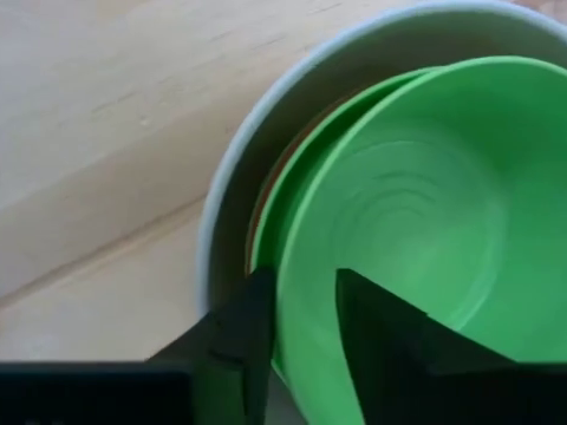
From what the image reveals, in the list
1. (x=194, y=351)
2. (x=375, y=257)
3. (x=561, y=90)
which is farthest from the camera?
(x=375, y=257)

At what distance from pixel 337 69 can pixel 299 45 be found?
20mm

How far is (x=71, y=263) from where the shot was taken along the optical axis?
15.0cm

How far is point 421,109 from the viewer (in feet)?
0.442

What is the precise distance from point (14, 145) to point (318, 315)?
129mm

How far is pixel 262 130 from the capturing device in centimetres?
15.8

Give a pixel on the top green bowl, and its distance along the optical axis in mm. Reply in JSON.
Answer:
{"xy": [456, 213], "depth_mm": 161}

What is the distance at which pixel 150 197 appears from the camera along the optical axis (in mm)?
155

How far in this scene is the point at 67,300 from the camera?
0.499 feet

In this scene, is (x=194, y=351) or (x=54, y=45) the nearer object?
(x=194, y=351)

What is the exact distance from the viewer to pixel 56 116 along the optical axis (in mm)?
139

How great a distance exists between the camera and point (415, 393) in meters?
0.060

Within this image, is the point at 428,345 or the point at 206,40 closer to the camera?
the point at 428,345

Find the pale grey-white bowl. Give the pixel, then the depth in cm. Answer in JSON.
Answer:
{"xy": [223, 202], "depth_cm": 15.9}

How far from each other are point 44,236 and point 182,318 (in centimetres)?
6.6

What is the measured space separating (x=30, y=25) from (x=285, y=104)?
0.097 meters

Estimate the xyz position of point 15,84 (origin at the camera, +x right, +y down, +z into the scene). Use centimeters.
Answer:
(-9.6, -4.6, 13.3)

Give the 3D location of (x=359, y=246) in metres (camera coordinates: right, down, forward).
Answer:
(0.031, 0.014, 0.156)

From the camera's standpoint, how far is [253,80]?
160 millimetres
